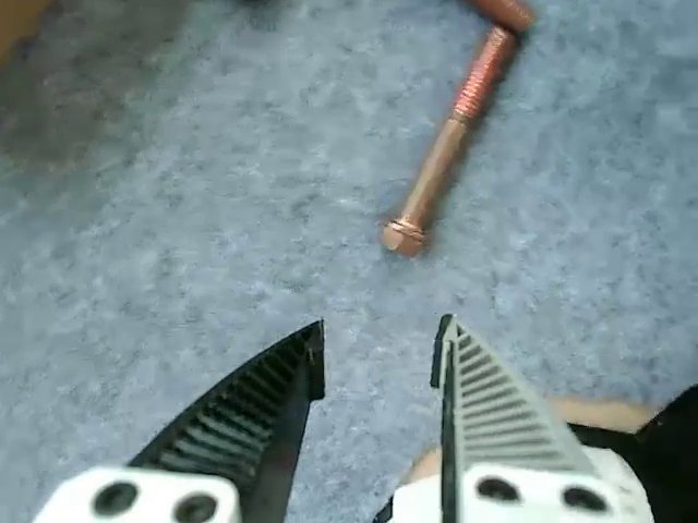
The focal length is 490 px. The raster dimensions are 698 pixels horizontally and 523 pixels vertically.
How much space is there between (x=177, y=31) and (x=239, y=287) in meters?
0.084

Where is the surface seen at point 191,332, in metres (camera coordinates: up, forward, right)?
(-0.028, 0.182, -0.055)

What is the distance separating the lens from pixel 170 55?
5.98 inches

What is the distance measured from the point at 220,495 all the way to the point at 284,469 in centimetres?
2.8

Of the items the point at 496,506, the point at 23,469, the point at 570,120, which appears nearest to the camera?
the point at 496,506

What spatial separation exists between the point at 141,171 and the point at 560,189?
0.447 ft

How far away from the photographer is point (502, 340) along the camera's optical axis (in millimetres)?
177

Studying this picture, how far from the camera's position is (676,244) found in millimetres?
163

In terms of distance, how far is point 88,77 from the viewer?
0.506 ft

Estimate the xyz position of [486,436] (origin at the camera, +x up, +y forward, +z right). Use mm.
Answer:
(-31, 85, 25)

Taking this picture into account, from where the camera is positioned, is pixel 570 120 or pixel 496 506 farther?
pixel 570 120

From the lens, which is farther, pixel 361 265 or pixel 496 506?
pixel 361 265

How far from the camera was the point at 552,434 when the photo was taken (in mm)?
86

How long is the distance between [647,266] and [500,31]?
0.299 feet

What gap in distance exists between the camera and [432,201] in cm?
16.2

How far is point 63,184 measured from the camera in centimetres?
16.6

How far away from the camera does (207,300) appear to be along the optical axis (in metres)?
0.177

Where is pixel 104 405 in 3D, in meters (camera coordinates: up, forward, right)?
(-0.058, 0.194, -0.092)

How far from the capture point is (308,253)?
0.556 ft

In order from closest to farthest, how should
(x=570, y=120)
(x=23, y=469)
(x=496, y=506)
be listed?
1. (x=496, y=506)
2. (x=570, y=120)
3. (x=23, y=469)

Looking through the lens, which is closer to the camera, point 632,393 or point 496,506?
point 496,506

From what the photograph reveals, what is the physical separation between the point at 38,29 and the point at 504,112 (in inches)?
5.71

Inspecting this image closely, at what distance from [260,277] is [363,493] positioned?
9.9 cm
